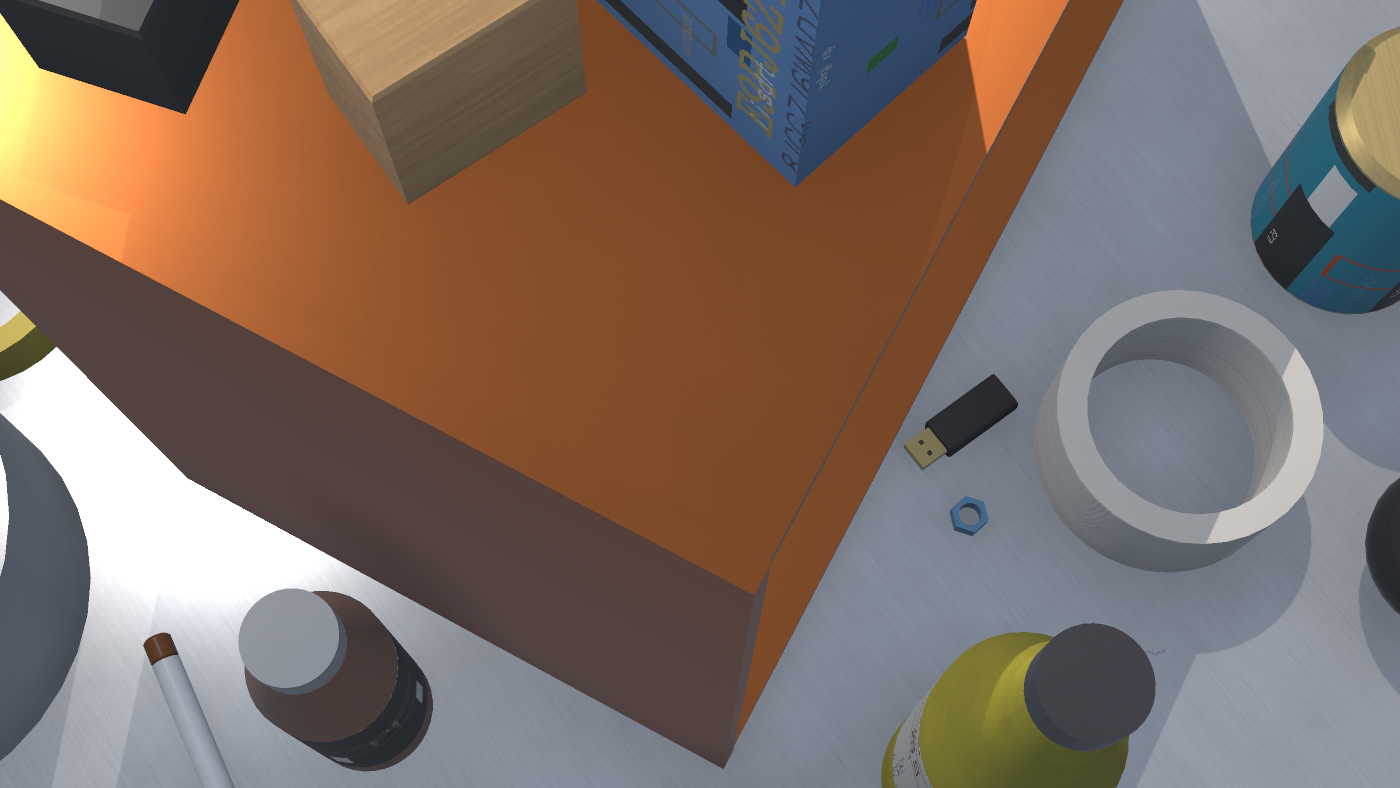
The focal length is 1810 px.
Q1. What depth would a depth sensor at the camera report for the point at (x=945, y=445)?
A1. roughly 27.6 inches

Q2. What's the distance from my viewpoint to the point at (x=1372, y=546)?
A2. roughly 26.2 inches

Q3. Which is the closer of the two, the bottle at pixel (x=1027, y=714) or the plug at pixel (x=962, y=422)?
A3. the bottle

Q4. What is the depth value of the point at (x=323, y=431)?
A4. roughly 17.8 inches

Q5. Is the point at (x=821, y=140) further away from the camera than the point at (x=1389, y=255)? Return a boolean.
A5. false

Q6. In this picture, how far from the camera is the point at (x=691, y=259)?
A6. roughly 15.4 inches

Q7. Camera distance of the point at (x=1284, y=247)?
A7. roughly 27.9 inches

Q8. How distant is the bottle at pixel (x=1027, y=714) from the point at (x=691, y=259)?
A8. roughly 6.4 inches

